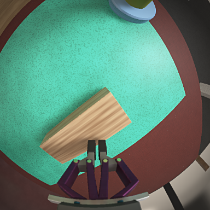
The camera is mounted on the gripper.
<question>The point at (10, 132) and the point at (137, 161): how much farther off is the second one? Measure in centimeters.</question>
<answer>9.2</answer>
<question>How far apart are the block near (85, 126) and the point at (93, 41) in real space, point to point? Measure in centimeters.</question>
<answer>13.5</answer>
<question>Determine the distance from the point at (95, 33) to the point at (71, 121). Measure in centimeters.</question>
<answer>14.3</answer>
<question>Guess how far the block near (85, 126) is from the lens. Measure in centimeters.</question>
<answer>13.5</answer>
